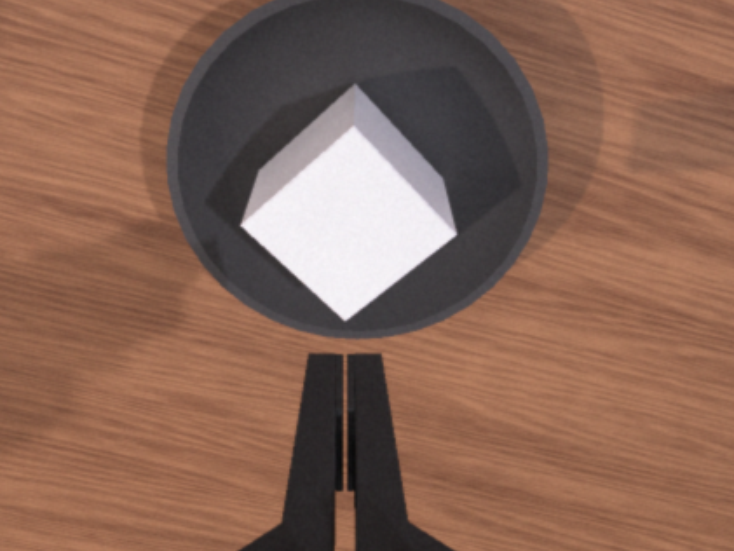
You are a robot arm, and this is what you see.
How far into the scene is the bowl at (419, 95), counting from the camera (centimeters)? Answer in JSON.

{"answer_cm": 21.2}

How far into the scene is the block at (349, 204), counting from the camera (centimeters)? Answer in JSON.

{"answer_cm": 18.4}

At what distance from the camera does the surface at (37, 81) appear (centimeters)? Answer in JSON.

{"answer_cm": 21.3}

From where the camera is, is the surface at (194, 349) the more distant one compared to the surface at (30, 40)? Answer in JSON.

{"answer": true}

